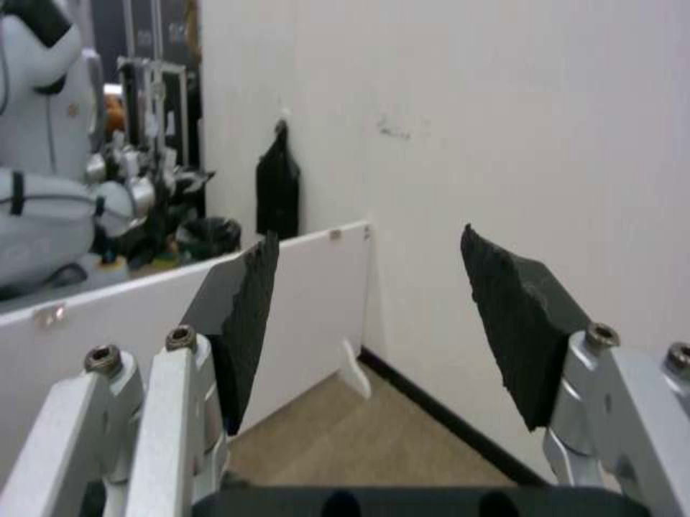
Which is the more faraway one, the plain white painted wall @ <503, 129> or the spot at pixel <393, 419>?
the spot at pixel <393, 419>
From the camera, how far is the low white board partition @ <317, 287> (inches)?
around 43.1 in
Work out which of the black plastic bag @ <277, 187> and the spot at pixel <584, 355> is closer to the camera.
the spot at pixel <584, 355>
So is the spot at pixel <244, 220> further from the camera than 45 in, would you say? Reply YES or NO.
YES
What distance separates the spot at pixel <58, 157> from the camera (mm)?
around 945 mm
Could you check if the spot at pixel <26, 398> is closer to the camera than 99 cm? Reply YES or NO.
YES
